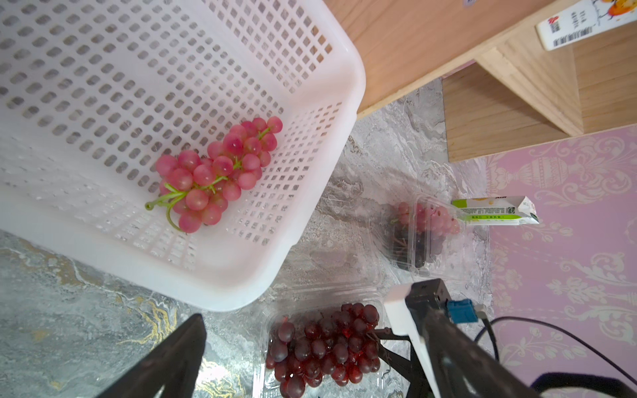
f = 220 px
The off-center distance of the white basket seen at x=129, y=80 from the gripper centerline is 0.176 m to the left.
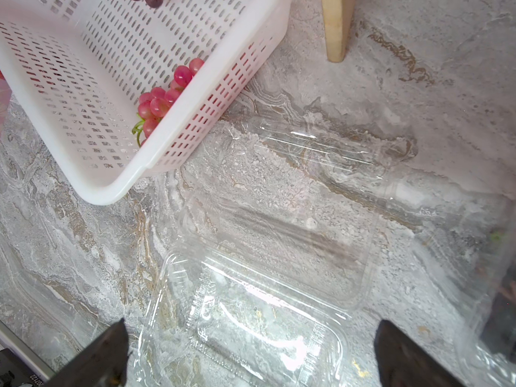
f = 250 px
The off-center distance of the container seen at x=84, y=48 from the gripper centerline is 0.240 m to the left.
